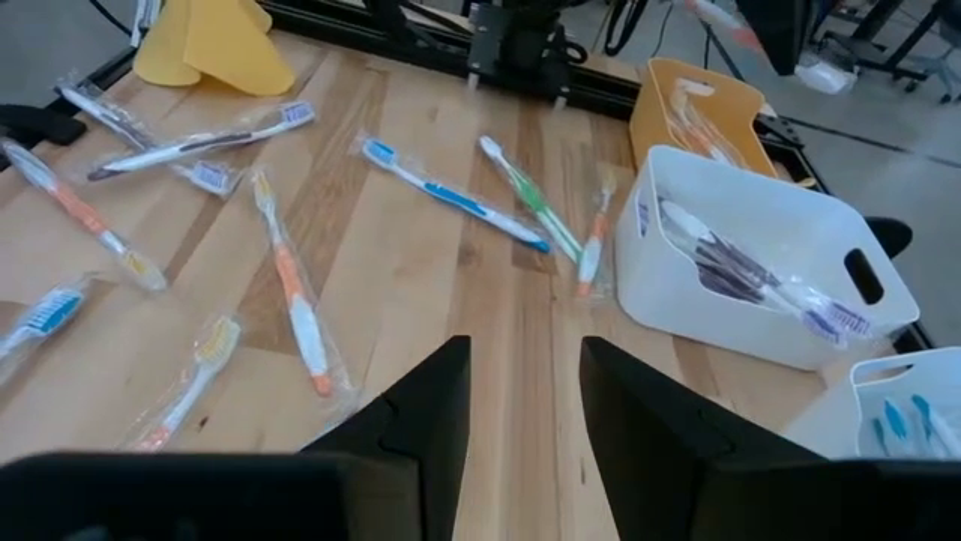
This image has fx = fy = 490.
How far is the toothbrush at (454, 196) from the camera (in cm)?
43.5
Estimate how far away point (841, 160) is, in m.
2.854
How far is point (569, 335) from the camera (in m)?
0.357
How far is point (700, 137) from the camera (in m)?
0.491
